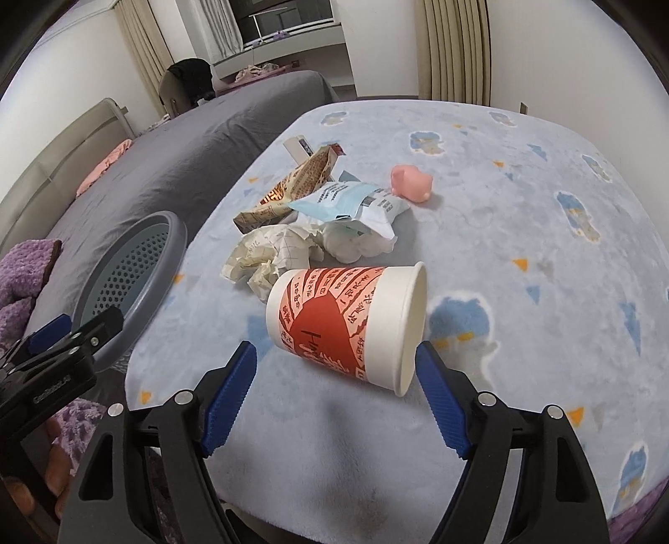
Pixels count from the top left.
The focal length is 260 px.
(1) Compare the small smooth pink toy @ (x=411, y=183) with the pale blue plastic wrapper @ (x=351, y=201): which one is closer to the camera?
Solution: The pale blue plastic wrapper
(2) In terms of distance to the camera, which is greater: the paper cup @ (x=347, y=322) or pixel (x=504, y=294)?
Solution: Pixel (x=504, y=294)
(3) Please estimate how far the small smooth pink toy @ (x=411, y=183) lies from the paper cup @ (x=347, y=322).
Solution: 17.1 centimetres
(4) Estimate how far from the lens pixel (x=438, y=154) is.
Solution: 29.2 centimetres
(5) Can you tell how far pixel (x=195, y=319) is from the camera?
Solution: 21.2 centimetres
